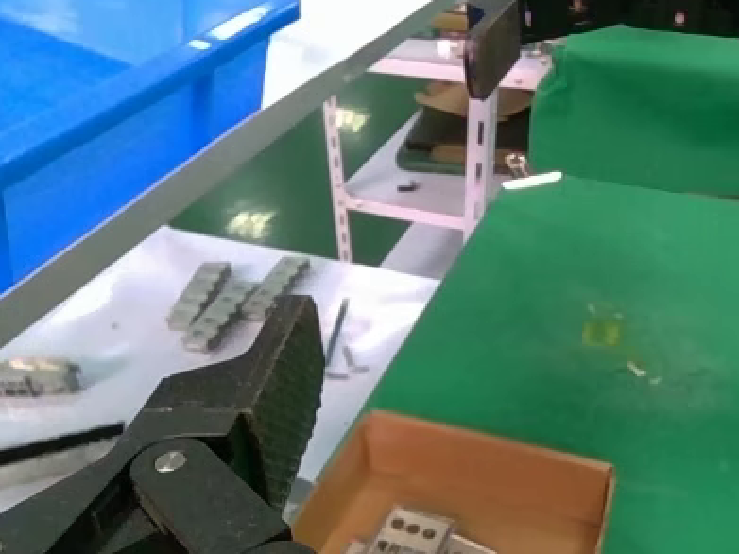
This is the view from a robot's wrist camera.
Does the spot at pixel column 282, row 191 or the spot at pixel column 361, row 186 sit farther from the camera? spot at pixel column 282, row 191
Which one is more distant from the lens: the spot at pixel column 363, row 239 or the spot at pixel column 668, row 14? spot at pixel column 363, row 239
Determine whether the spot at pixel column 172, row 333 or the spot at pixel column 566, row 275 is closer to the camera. spot at pixel column 566, row 275
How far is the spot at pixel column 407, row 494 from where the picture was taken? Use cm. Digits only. 59.4
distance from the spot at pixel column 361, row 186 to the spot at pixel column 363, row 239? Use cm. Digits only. 40.0
